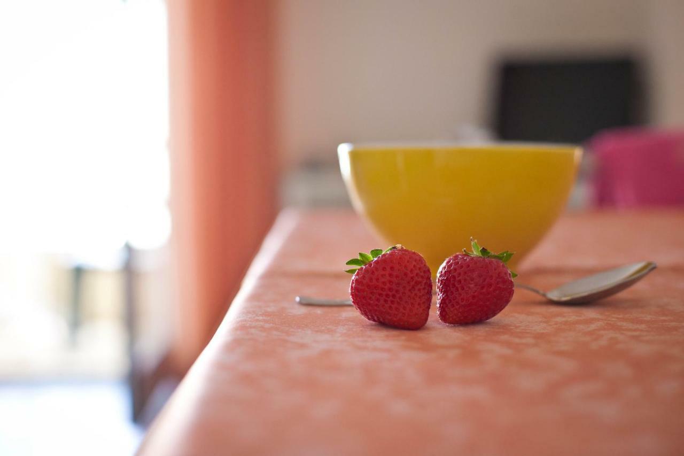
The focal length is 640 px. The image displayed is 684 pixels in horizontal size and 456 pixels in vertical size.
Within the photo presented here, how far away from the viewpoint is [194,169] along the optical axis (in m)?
2.95

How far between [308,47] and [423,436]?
17.9 ft

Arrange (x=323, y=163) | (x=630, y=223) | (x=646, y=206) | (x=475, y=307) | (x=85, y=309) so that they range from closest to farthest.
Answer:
(x=475, y=307) → (x=630, y=223) → (x=646, y=206) → (x=85, y=309) → (x=323, y=163)

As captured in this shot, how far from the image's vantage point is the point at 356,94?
5449 mm

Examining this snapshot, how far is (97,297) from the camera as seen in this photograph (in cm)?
340

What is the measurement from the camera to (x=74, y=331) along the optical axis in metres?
3.23

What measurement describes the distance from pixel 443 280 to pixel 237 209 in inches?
138

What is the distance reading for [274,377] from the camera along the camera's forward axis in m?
0.28

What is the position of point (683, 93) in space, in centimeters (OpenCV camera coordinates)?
(256, -101, 479)

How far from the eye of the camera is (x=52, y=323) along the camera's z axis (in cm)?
315

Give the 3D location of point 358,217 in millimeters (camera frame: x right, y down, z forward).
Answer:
(33, -20, 1257)

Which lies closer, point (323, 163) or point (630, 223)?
point (630, 223)

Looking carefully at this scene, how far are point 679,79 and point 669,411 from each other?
5319 millimetres

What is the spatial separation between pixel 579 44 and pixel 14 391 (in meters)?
4.73

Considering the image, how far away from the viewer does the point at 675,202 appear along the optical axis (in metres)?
2.16

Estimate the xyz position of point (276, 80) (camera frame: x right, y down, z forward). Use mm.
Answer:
(-545, -1229, 5316)

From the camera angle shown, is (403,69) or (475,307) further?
(403,69)

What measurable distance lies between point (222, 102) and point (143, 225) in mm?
868

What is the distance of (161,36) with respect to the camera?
2.82 meters

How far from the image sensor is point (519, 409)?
0.79 feet

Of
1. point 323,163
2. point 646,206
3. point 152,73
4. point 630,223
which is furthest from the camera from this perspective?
point 323,163

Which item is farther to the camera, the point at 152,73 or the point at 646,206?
the point at 152,73

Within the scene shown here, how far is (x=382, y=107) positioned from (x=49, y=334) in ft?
10.9
